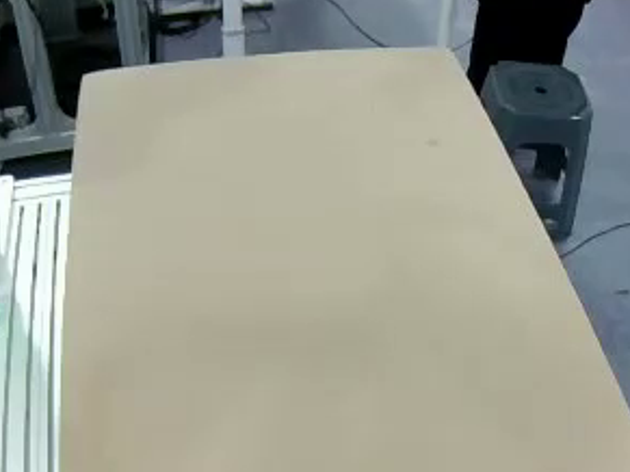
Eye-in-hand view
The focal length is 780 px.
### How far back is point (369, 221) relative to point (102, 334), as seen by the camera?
5.2 in.

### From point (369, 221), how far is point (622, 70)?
It's about 92.7 in.

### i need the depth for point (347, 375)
About 31.8 in.

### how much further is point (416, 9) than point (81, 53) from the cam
27.8 in more distance.

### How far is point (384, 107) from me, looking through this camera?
It's about 45.0 in away.

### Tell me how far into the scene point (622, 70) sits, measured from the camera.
The depth is 115.1 in.

